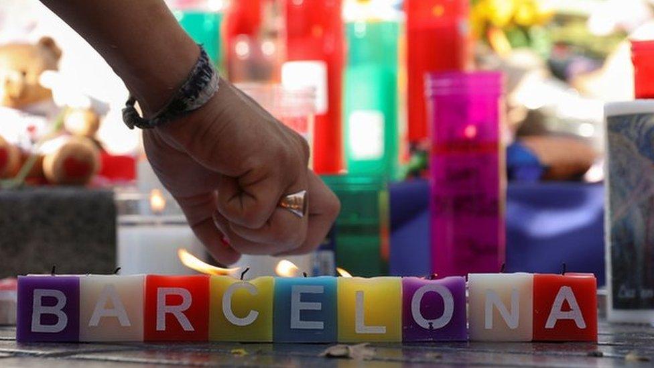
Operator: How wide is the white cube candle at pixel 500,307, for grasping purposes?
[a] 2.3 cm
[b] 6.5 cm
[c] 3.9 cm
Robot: [c] 3.9 cm
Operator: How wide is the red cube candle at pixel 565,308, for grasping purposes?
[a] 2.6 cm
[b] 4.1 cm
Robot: [b] 4.1 cm
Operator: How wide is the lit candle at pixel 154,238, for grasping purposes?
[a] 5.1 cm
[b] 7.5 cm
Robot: [b] 7.5 cm
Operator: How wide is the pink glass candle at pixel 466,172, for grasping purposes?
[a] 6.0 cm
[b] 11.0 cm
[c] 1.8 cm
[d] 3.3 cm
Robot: [a] 6.0 cm
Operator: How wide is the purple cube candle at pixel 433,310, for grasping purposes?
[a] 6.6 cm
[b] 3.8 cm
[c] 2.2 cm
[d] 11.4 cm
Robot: [b] 3.8 cm
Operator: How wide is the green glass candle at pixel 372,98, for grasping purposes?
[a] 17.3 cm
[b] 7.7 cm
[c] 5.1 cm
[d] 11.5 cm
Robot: [c] 5.1 cm
